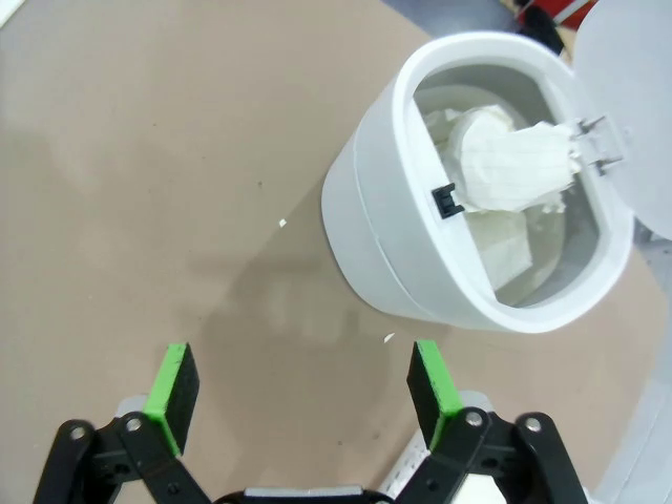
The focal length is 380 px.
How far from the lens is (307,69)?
0.870ft

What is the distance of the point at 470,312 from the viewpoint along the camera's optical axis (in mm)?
141

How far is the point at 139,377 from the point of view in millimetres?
222

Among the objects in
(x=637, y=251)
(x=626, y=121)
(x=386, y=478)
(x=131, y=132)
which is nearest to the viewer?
(x=626, y=121)

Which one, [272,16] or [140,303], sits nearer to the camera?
[140,303]

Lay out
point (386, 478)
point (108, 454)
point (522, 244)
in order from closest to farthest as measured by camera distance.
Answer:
1. point (108, 454)
2. point (522, 244)
3. point (386, 478)

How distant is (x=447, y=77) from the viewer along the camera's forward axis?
0.494 feet

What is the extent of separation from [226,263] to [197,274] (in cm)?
2.0

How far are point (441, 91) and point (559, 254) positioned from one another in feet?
0.345

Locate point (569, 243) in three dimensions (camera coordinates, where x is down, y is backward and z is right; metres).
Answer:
(-0.010, -0.179, 0.125)

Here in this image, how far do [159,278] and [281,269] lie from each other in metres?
0.082

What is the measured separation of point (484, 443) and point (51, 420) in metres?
0.276

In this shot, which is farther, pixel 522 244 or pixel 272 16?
pixel 272 16

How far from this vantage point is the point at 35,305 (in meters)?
0.206

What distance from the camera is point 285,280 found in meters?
0.249

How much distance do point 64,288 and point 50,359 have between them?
0.171 ft

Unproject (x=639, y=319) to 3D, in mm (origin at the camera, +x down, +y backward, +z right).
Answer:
(67, -337, 349)

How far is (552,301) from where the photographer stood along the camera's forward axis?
149mm

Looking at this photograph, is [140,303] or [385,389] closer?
[140,303]

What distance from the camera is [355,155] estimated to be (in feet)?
0.604

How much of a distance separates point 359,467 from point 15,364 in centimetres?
26.6

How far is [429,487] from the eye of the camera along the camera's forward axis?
74mm

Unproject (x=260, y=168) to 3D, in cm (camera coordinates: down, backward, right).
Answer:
(-6.3, -25.1, -5.1)
